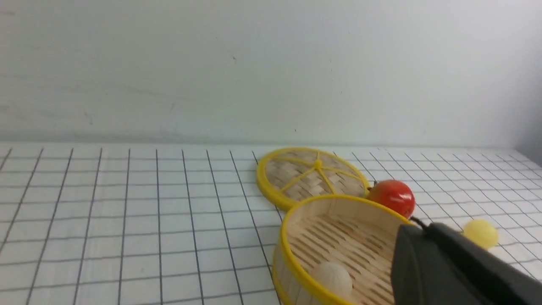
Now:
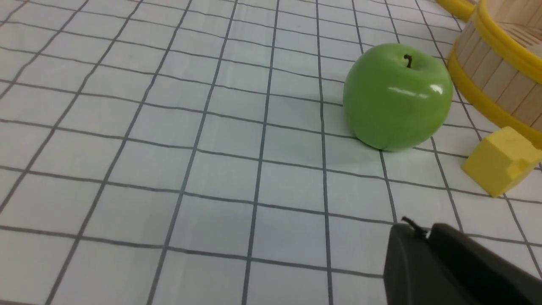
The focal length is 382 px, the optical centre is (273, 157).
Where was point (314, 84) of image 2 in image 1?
out of view
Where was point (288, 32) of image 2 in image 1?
[132, 283]
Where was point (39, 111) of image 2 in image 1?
out of view
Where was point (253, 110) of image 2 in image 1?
out of view
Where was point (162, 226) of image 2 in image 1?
out of view
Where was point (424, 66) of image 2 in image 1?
out of view
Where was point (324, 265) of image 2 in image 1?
out of view
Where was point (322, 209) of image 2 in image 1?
out of view
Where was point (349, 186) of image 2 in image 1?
out of view
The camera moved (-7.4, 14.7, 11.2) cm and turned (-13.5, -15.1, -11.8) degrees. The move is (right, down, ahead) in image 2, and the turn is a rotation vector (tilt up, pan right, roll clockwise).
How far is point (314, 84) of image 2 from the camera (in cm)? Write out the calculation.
Match in image 1: out of view, so can't triangulate
Depth ~ 35.6 cm
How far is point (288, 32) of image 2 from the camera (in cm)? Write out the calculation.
Match in image 1: (132, 283)
Lens distortion: small
With the camera's turn undone = (132, 283) rotated by (13.5, 15.1, 11.8) degrees = (230, 166)
Parallax in y = 166 - 32 = 134 px
Pixels from centre = 166 - 157 = 9 px
Depth = (focal length * move down - pixels from centre * move ahead) / parallax = (382 * 14.7 - 9 * 11.2) / 134 = (5615.4 - 100.8) / 134 = 5514.6 / 134 = 41.2 cm
